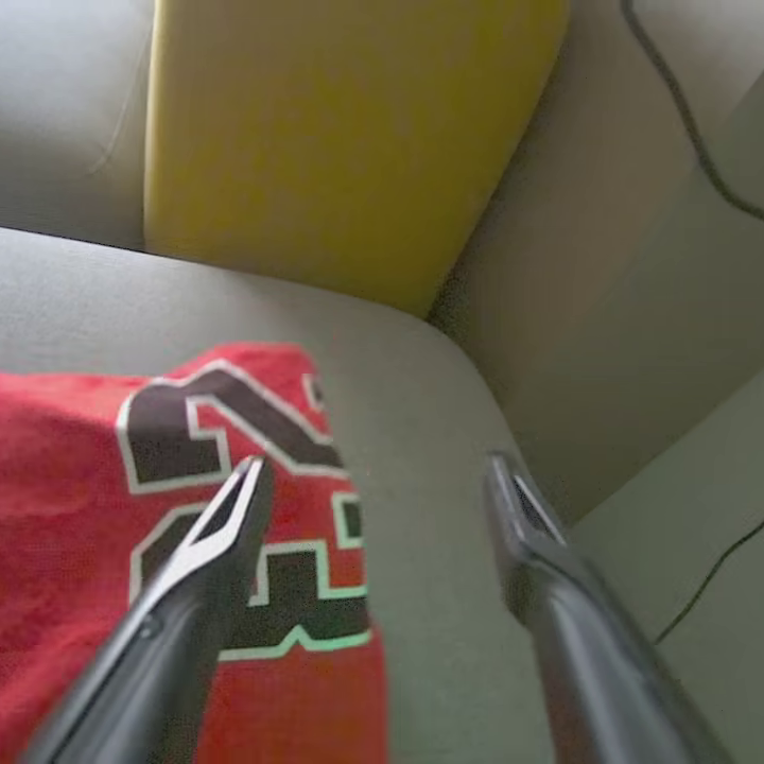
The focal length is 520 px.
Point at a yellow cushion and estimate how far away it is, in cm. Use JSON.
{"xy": [341, 107], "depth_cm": 36.5}
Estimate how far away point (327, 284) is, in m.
0.464
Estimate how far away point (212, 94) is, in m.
0.356
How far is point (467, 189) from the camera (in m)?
0.417
